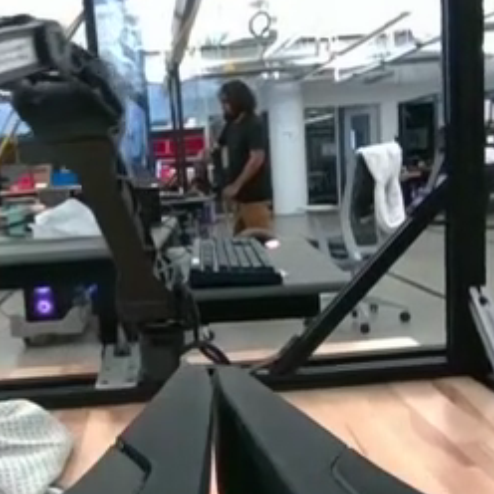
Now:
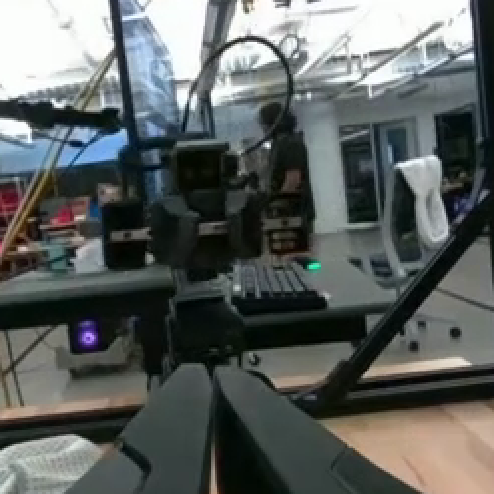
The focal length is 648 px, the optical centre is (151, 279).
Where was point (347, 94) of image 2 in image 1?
[314, 77]
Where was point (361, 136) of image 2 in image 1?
[325, 119]
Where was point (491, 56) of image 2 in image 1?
[457, 43]
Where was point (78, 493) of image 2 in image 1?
on the gripper
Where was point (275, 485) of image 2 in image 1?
on the gripper
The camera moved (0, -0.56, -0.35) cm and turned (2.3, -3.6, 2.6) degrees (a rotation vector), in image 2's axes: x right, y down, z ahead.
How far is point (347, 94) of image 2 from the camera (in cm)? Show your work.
In image 1: (314, 77)
Lens distortion: small
Corrected for the turn = (314, 77) rotated by (-2.3, 3.6, -2.6) degrees = (347, 94)
Shift in x = 347 − 347 = 0 px, too small to triangulate
Estimated depth ≈ 464.3 cm
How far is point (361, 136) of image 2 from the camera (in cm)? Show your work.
In image 1: (325, 119)
Lens distortion: small
Corrected for the turn = (325, 119) rotated by (-2.3, 3.6, -2.6) degrees = (361, 135)
Shift in y = 135 − 136 = -1 px, too small to triangulate
Estimated depth ≈ 456.5 cm
